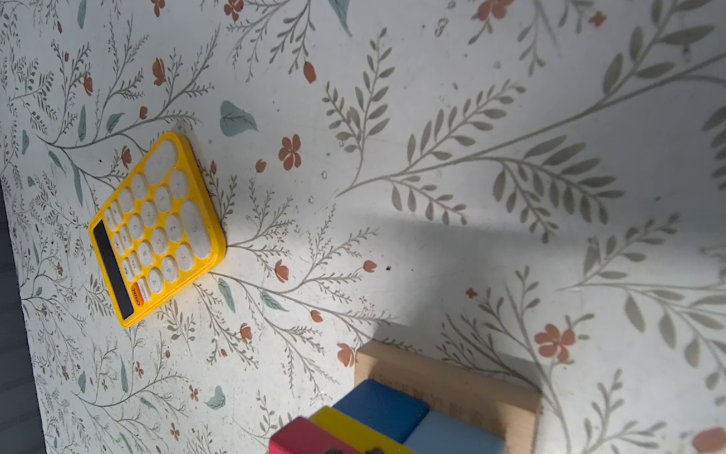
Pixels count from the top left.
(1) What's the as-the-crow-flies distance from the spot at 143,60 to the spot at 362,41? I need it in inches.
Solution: Around 7.0 in.
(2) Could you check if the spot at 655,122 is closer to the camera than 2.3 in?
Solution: No.
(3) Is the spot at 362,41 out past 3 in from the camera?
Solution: Yes.
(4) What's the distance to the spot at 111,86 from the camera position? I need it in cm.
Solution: Around 28.6 cm.
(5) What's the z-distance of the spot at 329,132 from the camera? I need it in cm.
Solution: Roughly 17.9 cm.
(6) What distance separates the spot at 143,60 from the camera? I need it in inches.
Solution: 10.2 in.
